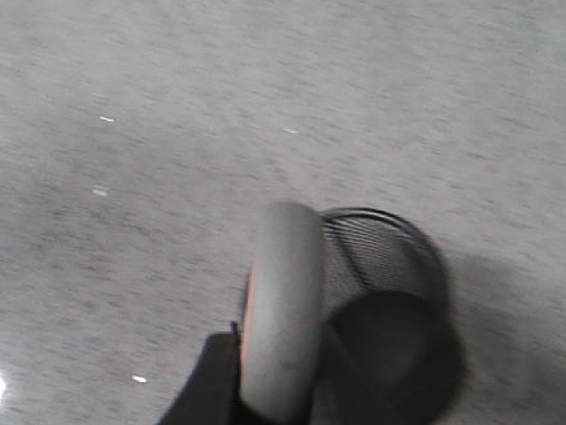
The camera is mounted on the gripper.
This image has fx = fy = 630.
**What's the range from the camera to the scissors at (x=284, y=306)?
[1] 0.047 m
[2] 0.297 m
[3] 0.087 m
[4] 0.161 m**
3

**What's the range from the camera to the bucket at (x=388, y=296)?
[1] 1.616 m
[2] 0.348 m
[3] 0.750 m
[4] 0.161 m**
2

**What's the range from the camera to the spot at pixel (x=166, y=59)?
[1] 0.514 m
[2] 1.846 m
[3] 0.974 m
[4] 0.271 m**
1

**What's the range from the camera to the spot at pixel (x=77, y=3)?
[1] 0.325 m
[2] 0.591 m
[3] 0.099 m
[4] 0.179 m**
2

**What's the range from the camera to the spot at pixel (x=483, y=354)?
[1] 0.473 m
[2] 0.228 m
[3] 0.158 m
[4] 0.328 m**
4

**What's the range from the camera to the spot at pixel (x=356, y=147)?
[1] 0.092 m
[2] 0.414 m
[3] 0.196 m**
2

